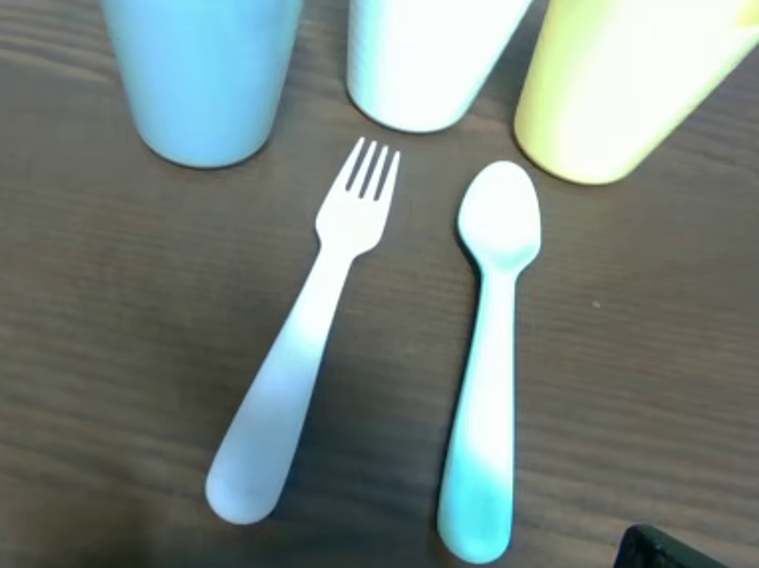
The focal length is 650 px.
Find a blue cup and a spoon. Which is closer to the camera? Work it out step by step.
Blue cup: at (203, 26), depth ≈ 19.7 cm
Spoon: at (499, 219), depth ≈ 25.3 cm
Depths: 19.7 < 25.3
Answer: blue cup
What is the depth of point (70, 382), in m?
0.207
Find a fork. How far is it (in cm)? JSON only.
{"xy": [247, 473], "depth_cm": 19.4}
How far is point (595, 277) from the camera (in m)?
0.255
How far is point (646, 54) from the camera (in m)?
0.217
